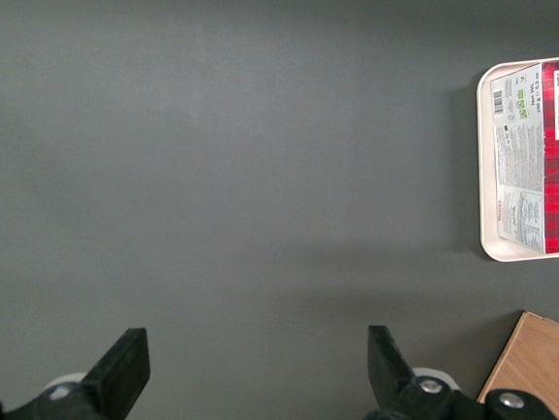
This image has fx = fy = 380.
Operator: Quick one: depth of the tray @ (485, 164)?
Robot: 507 millimetres
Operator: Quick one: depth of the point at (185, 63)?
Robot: 500 millimetres
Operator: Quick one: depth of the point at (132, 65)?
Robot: 502 millimetres
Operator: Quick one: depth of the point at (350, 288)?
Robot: 536 millimetres
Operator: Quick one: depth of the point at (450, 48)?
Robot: 489 millimetres
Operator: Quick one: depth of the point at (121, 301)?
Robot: 548 millimetres
